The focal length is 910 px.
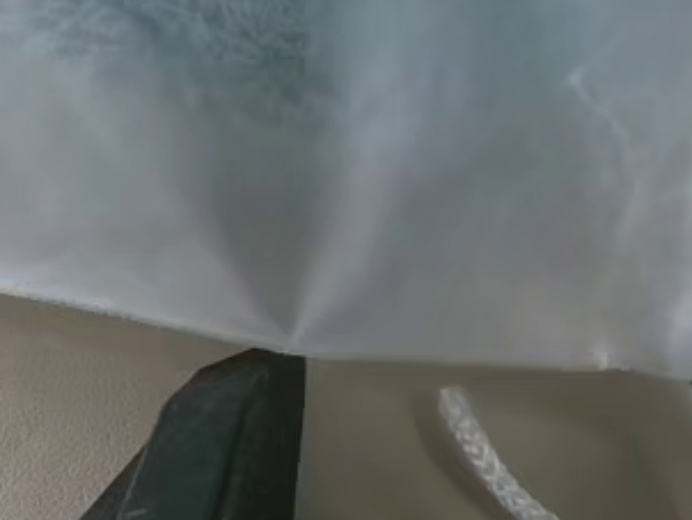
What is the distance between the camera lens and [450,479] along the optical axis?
10.8cm

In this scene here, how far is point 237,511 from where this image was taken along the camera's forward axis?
0.070 m

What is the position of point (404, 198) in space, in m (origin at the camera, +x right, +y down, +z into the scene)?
(0.005, -0.005, 0.079)

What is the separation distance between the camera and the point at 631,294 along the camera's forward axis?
0.076 m

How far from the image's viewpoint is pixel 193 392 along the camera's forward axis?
0.264ft

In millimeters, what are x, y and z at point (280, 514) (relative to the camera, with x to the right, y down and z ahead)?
(-6, 22, 79)

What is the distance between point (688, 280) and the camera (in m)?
0.074

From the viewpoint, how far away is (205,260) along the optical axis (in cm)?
8.7

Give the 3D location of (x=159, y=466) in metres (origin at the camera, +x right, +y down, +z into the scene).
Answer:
(-0.015, 0.017, 0.074)

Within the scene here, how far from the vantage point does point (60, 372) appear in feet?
0.354

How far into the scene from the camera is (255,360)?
0.272 ft

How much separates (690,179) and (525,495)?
0.047m

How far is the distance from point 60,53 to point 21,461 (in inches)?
1.86

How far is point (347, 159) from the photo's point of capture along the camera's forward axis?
0.258 feet
